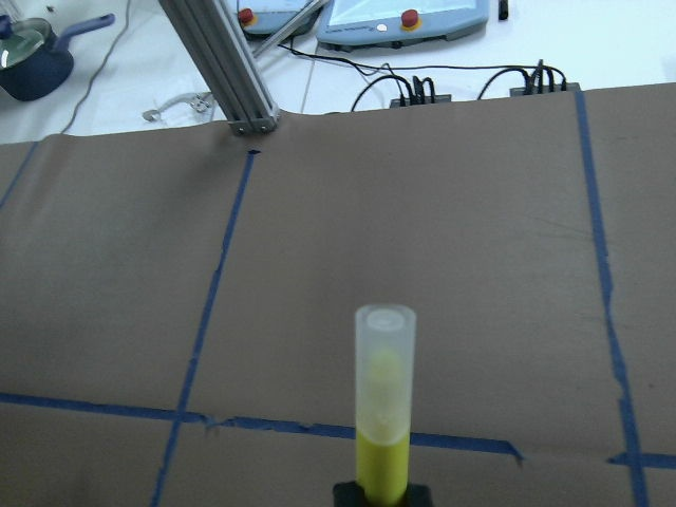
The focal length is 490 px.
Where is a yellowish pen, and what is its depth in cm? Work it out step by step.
Pixel: (386, 326)
Edge pixels: (356, 406), (410, 406)
Size in the image = 410 - 356 = 54 px
Physical size ≈ 1.7 cm
Depth = focal length * physical size / size in the image = 490 * 1.7 / 54 = 15.4 cm
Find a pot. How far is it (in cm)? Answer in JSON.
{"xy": [36, 58], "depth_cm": 101.7}
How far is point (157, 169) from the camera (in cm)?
70.9
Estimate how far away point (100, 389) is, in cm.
52.4
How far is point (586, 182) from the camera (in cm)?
50.9
